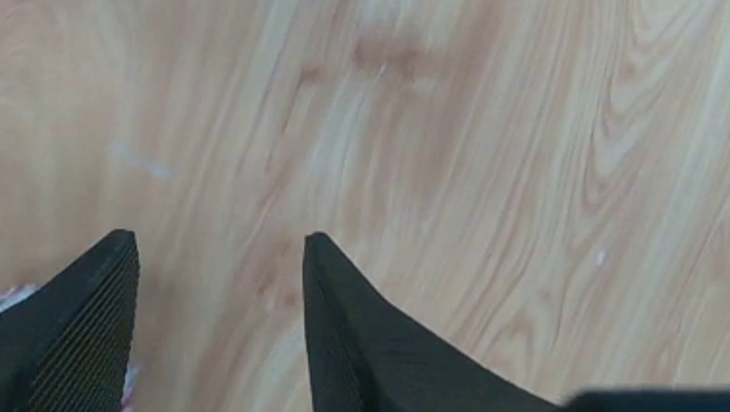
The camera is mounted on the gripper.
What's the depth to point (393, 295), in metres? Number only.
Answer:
0.310
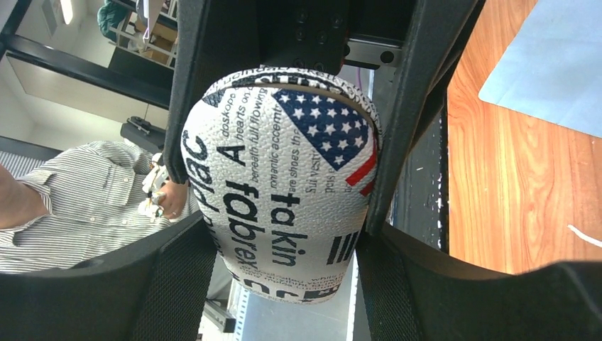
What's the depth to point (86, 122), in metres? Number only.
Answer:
3.665
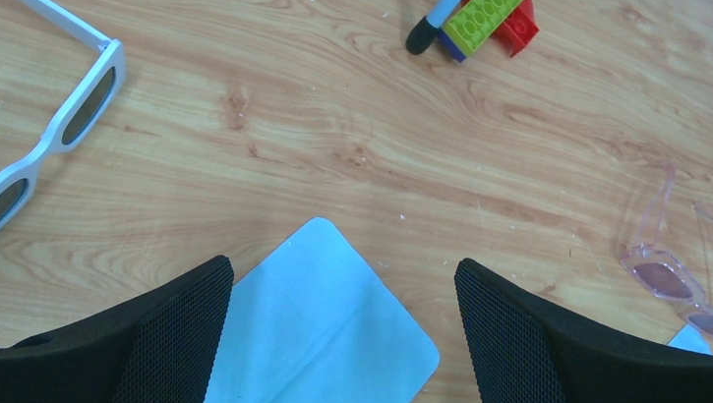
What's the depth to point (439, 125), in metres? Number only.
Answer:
0.352
